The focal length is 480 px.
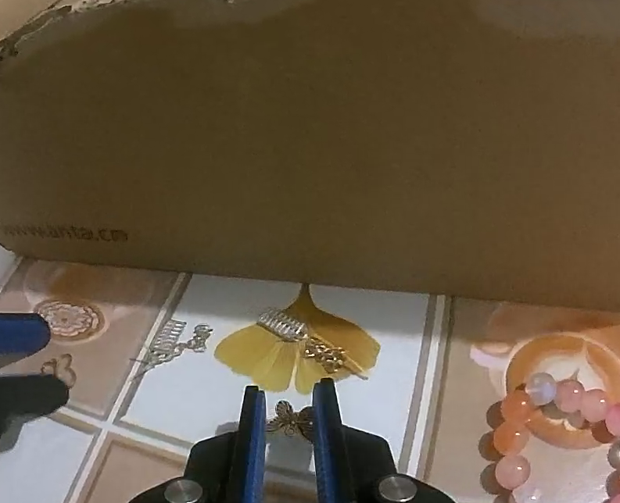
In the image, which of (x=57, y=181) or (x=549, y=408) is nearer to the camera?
(x=549, y=408)

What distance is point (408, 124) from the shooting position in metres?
0.108

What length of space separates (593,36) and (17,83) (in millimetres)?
148

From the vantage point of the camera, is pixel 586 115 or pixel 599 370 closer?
pixel 586 115

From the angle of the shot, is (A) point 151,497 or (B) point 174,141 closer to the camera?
(A) point 151,497

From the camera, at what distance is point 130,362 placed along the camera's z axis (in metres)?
0.153

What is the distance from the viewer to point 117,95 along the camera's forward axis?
0.382 ft

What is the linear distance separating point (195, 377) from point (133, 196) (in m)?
0.062

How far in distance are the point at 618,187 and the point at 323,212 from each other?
8.2 centimetres

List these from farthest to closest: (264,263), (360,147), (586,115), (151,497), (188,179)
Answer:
(264,263), (188,179), (360,147), (586,115), (151,497)

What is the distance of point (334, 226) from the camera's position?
0.141 m

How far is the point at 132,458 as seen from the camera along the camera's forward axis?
13.1 centimetres

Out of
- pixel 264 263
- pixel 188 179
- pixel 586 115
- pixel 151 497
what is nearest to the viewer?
pixel 151 497

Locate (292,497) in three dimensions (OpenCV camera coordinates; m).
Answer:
(-0.004, 0.067, 0.119)

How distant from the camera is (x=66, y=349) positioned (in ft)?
0.529

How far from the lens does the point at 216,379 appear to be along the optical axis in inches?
5.79

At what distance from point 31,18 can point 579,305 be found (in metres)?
0.282

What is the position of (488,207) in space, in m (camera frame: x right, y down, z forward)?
(0.047, -0.012, 0.122)

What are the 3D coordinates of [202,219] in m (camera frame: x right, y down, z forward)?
(-0.034, -0.011, 0.150)

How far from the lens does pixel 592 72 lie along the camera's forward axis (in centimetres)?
8.5

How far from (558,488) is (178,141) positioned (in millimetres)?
142

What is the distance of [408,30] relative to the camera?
0.090 metres

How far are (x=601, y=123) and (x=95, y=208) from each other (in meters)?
0.156
